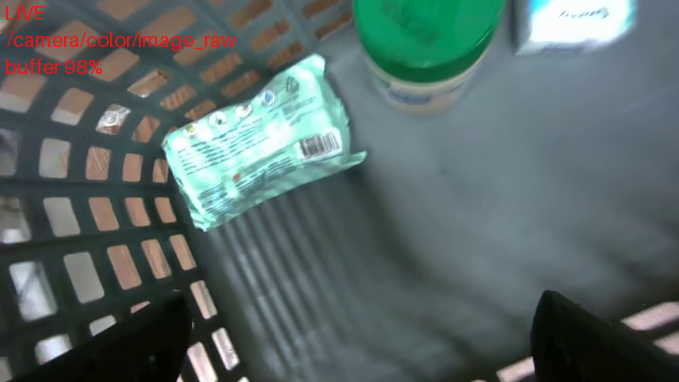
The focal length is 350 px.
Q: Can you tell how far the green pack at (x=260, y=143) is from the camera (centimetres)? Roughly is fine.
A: 22 centimeters
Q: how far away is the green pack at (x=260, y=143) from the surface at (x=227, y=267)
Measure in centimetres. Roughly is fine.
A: 10 centimeters
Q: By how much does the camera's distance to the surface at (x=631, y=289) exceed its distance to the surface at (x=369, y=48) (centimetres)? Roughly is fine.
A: 4 centimeters
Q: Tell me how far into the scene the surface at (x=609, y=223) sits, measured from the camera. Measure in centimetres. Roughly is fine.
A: 20 centimeters
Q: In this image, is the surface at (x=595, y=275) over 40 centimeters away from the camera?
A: no
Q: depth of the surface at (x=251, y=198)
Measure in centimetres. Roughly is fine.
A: 23 centimeters
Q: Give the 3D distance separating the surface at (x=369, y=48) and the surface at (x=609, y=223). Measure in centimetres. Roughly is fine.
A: 18 centimeters
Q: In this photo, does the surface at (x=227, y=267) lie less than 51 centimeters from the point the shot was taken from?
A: yes
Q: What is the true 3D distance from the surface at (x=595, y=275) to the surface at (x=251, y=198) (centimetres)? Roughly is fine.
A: 22 centimeters
